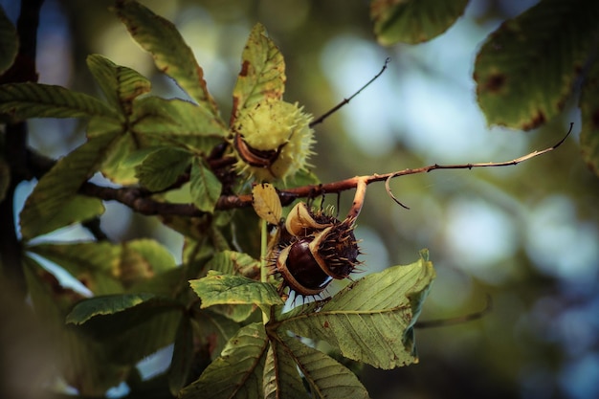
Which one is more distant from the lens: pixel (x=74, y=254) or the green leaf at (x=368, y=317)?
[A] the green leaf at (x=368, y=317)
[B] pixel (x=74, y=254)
B
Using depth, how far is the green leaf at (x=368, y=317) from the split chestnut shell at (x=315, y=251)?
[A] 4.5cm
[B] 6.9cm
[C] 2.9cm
A
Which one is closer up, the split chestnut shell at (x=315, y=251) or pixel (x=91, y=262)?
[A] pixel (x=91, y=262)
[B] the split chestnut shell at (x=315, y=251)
B
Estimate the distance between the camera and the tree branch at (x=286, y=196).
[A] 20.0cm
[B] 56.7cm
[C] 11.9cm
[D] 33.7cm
B
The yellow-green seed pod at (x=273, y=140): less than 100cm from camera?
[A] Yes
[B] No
A
